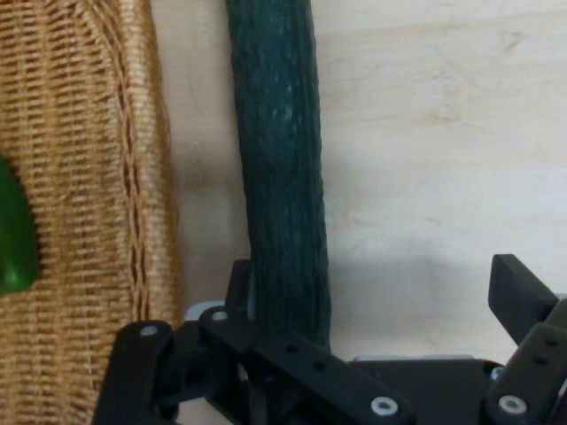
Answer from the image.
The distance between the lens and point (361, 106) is 246 mm.
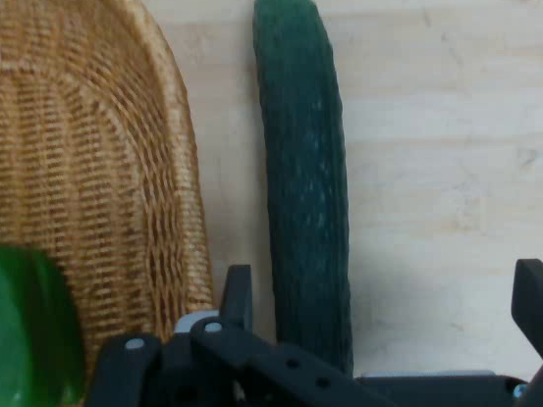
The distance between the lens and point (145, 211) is 298 mm.
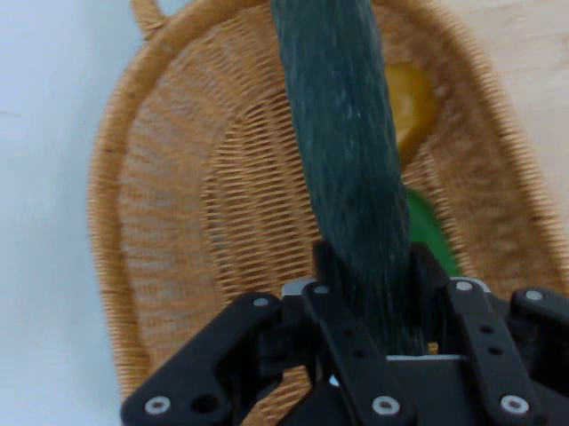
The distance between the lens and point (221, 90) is 377 mm.
